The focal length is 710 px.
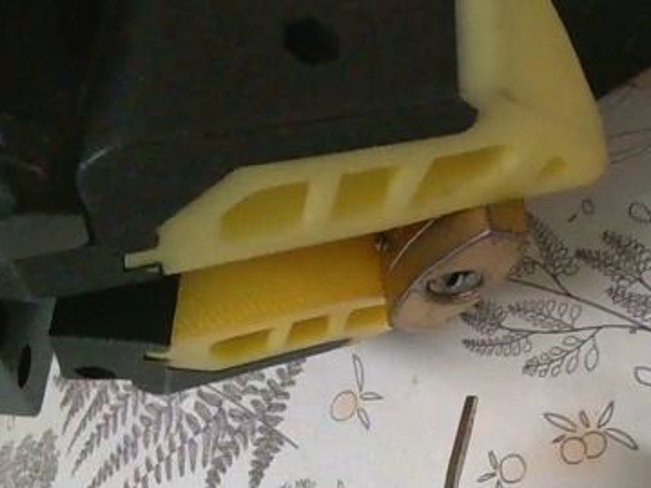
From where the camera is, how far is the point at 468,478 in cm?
13.4

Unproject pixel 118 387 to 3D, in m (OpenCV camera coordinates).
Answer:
(-0.073, 0.051, 0.258)

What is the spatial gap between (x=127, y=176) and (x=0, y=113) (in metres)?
0.016

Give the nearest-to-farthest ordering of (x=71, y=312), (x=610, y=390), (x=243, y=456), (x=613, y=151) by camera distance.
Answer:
1. (x=71, y=312)
2. (x=610, y=390)
3. (x=613, y=151)
4. (x=243, y=456)

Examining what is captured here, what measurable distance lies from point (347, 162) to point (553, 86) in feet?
0.091

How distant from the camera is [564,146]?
0.084 metres

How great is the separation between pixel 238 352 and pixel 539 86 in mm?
63

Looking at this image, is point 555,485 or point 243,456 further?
point 243,456

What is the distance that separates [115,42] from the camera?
0.068 m

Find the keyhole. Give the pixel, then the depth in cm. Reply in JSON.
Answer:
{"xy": [456, 285], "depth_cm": 10.6}

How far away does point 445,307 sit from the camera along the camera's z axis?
112 millimetres

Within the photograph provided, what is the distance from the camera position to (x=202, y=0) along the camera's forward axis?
6.9 centimetres

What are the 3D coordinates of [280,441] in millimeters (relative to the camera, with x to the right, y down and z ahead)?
(-11, 50, 180)

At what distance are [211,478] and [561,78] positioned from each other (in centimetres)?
14.9

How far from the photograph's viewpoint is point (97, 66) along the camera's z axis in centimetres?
7.3

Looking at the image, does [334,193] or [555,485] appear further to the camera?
[555,485]

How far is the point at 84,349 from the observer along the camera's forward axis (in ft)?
0.344

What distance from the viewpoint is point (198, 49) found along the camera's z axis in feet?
0.216
